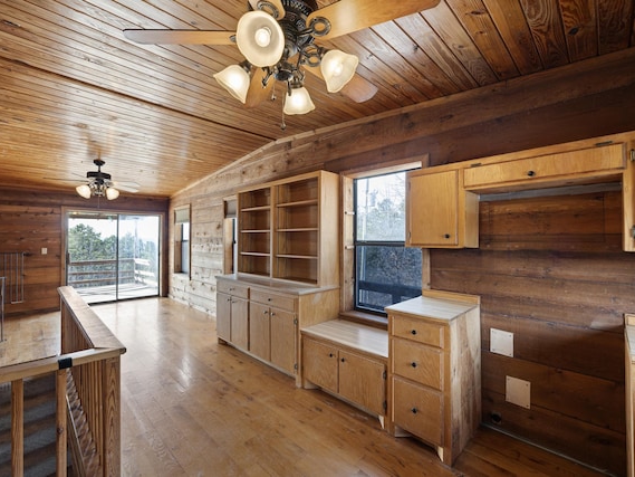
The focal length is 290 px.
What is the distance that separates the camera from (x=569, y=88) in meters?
2.02

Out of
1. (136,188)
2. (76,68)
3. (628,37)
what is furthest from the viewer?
(136,188)

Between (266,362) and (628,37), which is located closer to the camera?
(628,37)

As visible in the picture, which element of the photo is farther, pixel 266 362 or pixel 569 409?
pixel 266 362

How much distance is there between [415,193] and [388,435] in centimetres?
193

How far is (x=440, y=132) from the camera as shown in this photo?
261 cm

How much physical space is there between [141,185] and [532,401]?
7104mm

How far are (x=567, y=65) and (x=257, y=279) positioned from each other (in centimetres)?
362

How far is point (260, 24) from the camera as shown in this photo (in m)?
1.06

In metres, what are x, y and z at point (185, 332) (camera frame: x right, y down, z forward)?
(-2.14, 1.52, 4.67)

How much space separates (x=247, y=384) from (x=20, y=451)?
72.2 inches

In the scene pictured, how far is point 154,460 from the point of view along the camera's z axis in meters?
1.98

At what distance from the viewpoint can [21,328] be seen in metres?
4.75

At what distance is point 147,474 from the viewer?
187 centimetres

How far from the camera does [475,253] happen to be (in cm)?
240

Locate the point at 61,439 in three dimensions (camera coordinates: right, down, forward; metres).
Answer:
(-1.29, 1.02, 1.45)

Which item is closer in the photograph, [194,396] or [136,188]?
[194,396]

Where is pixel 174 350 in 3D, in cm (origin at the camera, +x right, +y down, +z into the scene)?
(-193, 151, 389)

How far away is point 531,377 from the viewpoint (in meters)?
2.15

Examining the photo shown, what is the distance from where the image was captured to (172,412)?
252cm

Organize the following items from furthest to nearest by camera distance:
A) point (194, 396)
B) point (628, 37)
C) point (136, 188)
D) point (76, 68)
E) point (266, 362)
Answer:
point (136, 188) → point (266, 362) → point (194, 396) → point (76, 68) → point (628, 37)

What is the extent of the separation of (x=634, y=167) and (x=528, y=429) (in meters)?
1.90

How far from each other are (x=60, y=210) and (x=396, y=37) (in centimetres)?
733
